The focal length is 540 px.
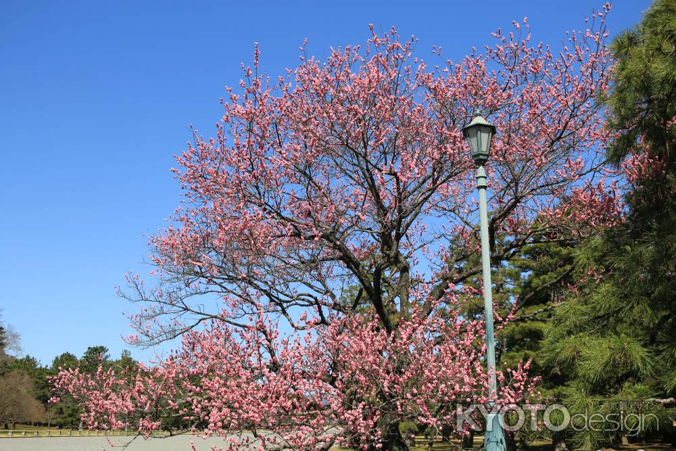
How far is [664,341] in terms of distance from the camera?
7.80 m

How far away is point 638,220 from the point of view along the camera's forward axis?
29.0 feet

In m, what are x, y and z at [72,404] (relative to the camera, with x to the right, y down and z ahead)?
(-5.87, 3.95, 11.97)

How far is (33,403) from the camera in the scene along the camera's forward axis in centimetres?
5344

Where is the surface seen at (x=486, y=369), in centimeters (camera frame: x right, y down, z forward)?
(320, 311, 1168)

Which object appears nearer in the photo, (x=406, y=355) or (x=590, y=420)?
(x=590, y=420)

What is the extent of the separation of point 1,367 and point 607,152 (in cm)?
5922

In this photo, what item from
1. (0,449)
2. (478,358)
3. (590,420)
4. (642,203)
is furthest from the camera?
(0,449)

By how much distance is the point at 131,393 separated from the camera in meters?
11.2

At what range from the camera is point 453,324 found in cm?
1112

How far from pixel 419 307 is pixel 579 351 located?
4.54 meters

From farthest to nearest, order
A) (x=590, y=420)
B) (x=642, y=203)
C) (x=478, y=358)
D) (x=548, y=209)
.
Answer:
1. (x=548, y=209)
2. (x=478, y=358)
3. (x=642, y=203)
4. (x=590, y=420)

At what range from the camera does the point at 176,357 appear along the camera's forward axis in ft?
38.2

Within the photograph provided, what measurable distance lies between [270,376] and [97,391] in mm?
4519

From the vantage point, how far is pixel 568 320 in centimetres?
859

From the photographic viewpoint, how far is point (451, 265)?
545 inches

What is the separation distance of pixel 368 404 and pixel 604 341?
176 inches

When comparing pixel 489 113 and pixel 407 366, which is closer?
pixel 407 366

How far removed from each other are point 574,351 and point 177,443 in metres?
48.3

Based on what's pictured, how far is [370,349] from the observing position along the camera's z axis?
953 cm

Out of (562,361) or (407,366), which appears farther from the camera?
(407,366)

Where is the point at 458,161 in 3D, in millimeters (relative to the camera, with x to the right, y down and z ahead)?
(2614, -1377, 11719)

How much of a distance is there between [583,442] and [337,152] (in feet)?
23.3
